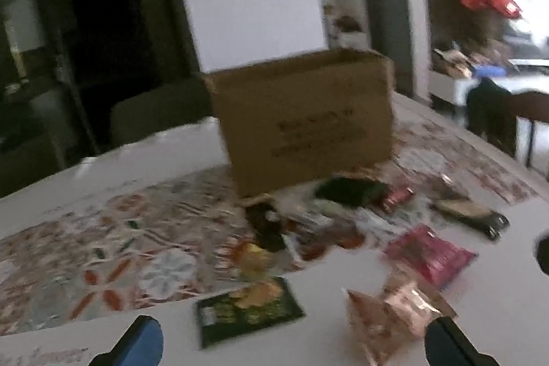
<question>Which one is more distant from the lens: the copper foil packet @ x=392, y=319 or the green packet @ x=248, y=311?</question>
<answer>The green packet</answer>
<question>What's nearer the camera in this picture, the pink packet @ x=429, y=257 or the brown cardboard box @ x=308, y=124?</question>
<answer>The pink packet</answer>
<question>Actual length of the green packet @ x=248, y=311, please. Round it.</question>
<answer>0.09 m</answer>
